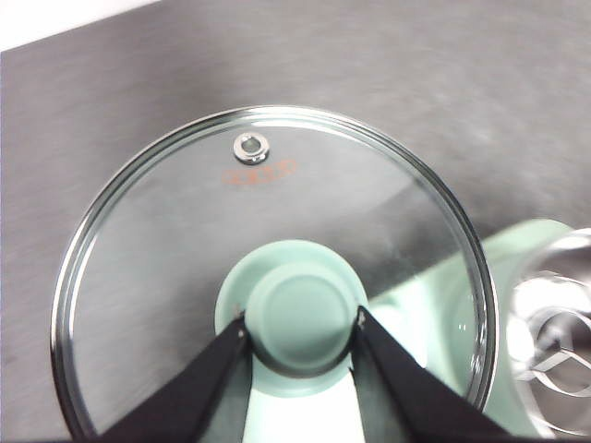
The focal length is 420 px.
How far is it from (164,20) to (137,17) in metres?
0.028

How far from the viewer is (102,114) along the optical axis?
41.0 cm

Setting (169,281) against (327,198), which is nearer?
(169,281)

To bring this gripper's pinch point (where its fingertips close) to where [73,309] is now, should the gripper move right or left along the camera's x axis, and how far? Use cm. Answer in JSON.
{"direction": "left", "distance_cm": 8.0}

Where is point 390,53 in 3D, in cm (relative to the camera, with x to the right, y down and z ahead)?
(9.7, -18.5, 46.4)

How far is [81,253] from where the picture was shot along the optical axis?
0.147 metres

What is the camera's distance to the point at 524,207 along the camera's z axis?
1.415ft

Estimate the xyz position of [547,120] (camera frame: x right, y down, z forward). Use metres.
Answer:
(0.268, -0.111, 0.461)

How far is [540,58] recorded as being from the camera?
1.582ft

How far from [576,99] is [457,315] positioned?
31.1 cm

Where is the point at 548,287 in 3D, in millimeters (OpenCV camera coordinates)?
(182, 49, 312)

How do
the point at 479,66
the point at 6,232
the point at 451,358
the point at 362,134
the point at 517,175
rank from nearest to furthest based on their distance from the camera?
the point at 362,134
the point at 451,358
the point at 6,232
the point at 517,175
the point at 479,66

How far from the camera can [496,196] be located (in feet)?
1.415

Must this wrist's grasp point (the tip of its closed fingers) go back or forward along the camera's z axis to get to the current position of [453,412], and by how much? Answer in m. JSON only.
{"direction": "back", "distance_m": 0.051}

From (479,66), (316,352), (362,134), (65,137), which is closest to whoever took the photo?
(316,352)

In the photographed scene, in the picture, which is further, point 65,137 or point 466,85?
point 466,85

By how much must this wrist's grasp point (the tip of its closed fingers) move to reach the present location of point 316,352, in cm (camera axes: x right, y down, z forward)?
(0.3, 0.4, -1.5)

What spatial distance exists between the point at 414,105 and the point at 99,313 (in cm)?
36.8

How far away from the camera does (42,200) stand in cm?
38.2

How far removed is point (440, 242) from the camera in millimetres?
413

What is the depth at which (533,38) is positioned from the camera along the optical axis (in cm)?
48.9

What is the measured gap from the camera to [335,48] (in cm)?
45.9

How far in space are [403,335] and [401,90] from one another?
273 millimetres

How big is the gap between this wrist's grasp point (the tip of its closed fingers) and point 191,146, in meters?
0.078

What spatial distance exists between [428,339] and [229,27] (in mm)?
370

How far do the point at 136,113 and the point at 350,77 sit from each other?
0.734ft
